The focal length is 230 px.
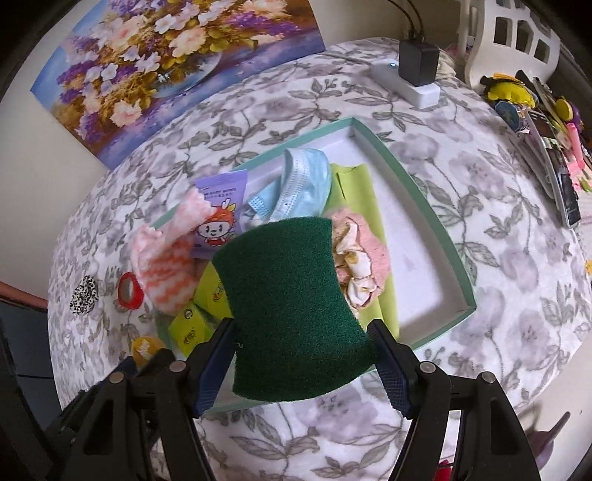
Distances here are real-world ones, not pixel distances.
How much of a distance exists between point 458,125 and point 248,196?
0.30m

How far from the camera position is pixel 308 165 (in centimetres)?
16.7

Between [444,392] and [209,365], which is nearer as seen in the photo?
[444,392]

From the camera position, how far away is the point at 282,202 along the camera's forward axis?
0.19 metres

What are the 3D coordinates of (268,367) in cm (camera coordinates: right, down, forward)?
(-1.4, 4.9, 9.6)

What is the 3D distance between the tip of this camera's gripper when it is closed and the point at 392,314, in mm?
87

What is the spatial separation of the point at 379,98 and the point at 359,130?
0.10 meters

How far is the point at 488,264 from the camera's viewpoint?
16.8 centimetres

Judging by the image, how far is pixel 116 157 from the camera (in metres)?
0.38

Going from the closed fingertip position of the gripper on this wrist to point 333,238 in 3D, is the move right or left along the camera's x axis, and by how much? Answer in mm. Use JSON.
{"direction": "right", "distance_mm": 23}

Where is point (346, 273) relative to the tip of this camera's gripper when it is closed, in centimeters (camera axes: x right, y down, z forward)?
(3.4, -2.7, 3.9)

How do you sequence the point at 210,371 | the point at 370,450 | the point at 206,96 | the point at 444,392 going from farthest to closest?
the point at 206,96, the point at 370,450, the point at 210,371, the point at 444,392

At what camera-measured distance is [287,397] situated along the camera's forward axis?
0.09 m

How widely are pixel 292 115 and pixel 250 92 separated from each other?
0.14 metres

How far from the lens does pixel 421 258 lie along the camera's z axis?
186mm

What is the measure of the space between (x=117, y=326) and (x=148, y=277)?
190 millimetres

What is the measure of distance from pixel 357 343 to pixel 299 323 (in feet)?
0.10

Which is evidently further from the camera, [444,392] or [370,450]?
[370,450]

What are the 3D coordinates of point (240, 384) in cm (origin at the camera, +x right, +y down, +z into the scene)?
(-3.0, 6.2, 10.0)

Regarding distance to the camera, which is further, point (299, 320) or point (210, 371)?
point (299, 320)

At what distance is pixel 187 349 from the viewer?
19.3 centimetres

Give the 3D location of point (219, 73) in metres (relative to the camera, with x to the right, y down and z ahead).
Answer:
(-0.162, -0.379, 0.322)

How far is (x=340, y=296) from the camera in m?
0.11

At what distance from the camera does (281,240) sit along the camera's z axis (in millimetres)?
121

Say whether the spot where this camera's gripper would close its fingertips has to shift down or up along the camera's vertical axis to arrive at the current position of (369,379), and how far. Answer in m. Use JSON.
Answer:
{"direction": "down", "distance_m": 0.067}

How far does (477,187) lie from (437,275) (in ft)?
0.40

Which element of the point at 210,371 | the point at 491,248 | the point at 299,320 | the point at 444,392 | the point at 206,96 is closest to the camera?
the point at 444,392
